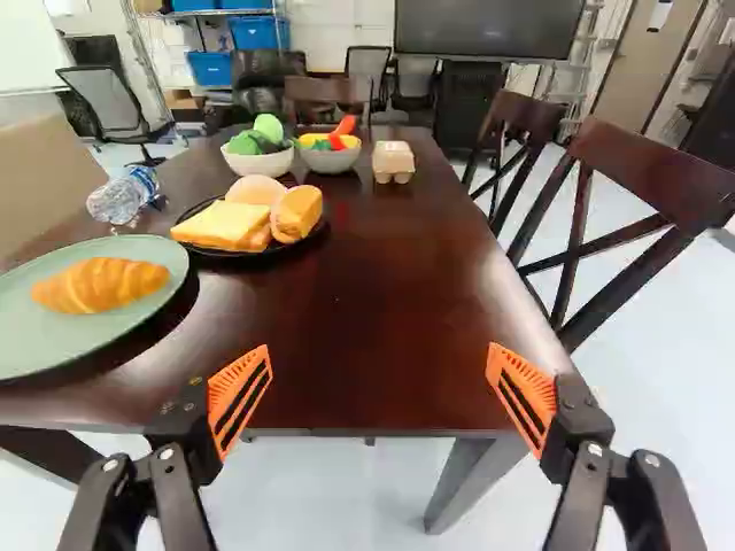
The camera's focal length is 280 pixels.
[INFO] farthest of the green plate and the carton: the carton
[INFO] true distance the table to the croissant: 32.2 cm
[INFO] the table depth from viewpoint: 33.4 cm
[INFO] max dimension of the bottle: 14.0 cm
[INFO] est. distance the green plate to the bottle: 31.3 cm
